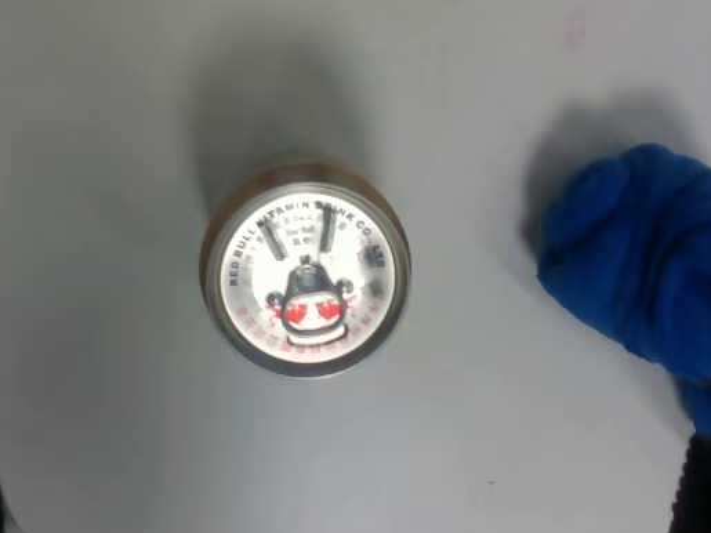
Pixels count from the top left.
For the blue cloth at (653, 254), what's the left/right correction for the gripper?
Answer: Right 11.3 centimetres.
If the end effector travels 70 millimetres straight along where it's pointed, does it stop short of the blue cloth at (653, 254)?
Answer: Yes.
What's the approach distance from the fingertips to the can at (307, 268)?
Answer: 12.6 centimetres.
